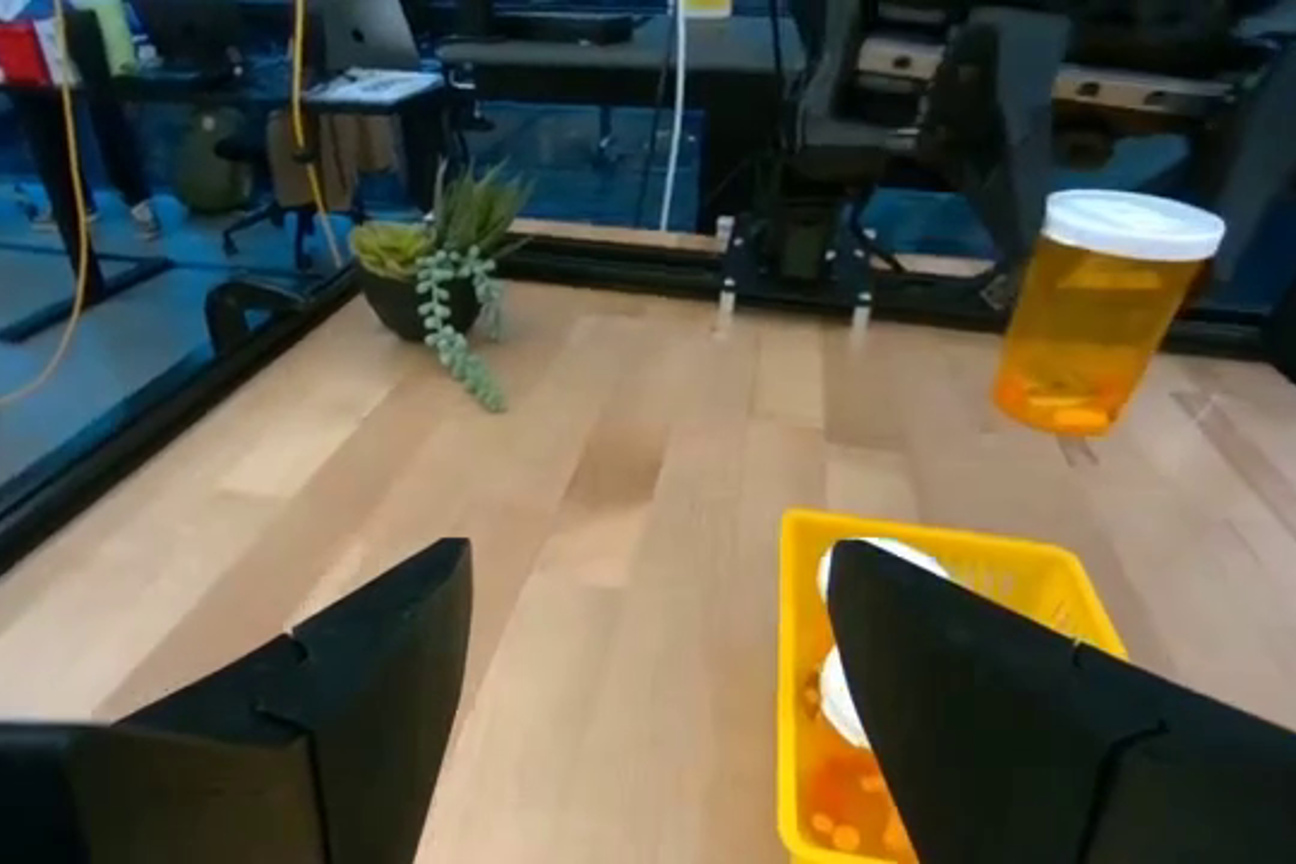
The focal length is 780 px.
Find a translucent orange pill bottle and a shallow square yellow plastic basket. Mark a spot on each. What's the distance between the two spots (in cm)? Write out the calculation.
Translucent orange pill bottle: pixel (1124, 250), depth ~ 22.1 cm
Shallow square yellow plastic basket: pixel (1023, 574), depth ~ 31.1 cm
Offset across the image ~ 11.1 cm
Depth offset = 31.1 - 22.1 = 9.0 cm
Straight-line distance = sqrt(offset across the image**2 + depth offset**2) = sqrt(11.1**2 + 9.0**2) = 14.3 cm
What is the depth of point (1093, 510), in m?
0.427
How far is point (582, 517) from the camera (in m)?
0.417
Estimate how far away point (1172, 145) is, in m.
0.277
